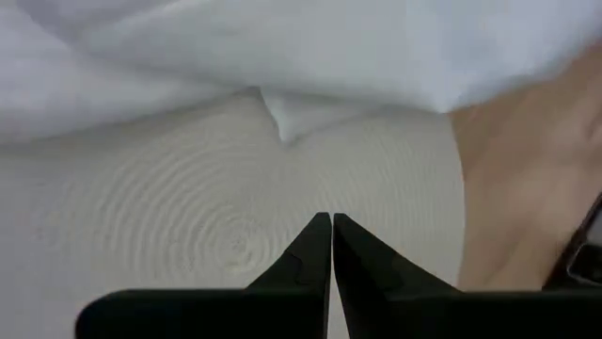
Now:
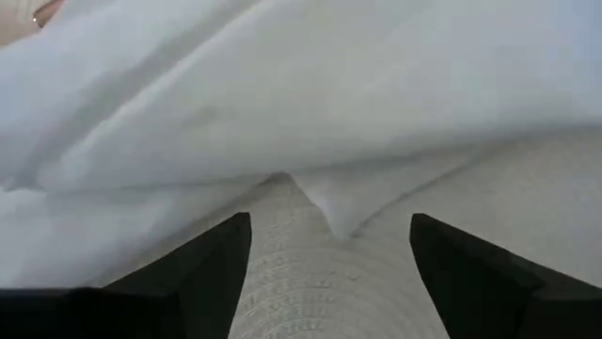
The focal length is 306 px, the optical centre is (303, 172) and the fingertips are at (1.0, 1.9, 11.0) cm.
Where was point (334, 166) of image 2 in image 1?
[290, 93]
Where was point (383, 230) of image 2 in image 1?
[309, 145]
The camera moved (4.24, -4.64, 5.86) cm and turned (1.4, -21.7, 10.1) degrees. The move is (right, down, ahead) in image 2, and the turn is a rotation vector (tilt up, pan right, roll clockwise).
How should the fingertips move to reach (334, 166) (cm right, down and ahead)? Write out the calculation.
Same point in image 1: (290, 93)
Lens distortion: small
Without the rotation = (290, 93) rotated by (-1.4, 21.7, -10.1) degrees = (395, 90)
Disparity in y = 90 - 166 = -76 px
Pixels from centre = 90 - 172 = -82 px
Depth = (focal length * move down - pixels from centre * move ahead) / disparity = (306 * (-4.64) - (-82) * 5.86) / (-76) = (-1419.84 - (-480.52)) / (-76) = -939.32 / (-76) = 12.4 cm
Right of the camera = (x - centre x) * depth / focal length = (334 - 303) * 12.4 / 306 = 1.3 cm
Down from the camera = (y - centre y) * depth / focal length = (166 - 172) * 12.4 / 306 = -0.2 cm
From the fingertips = (right, down, depth) - fingertips = (1.3, -0.2, 12.4) - (1.0, 1.9, 11.0) = (0.3, -2.1, 1.4) cm
Would the fingertips close on that exact spot? no
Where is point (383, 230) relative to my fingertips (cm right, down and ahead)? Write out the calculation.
Same point in image 1: (309, 145)
Lens distortion: small
Without the rotation = (309, 145) rotated by (-1.4, 21.7, -10.1) degrees = (426, 139)
Disparity in y = 139 - 230 = -91 px
Pixels from centre = 139 - 172 = -33 px
Depth = (focal length * move down - pixels from centre * move ahead) / disparity = (306 * (-4.64) - (-33) * 5.86) / (-91) = (-1419.84 - (-193.38)) / (-91) = -1226.46 / (-91) = 13.5 cm
Right of the camera = (x - centre x) * depth / focal length = (383 - 303) * 13.5 / 306 = 3.5 cm
Down from the camera = (y - centre y) * depth / focal length = (230 - 172) * 13.5 / 306 = 2.6 cm
From the fingertips = (right, down, depth) - fingertips = (3.5, 2.6, 13.5) - (1.0, 1.9, 11.0) = (2.5, 0.7, 2.5) cm
Would the fingertips close on that exact spot? no
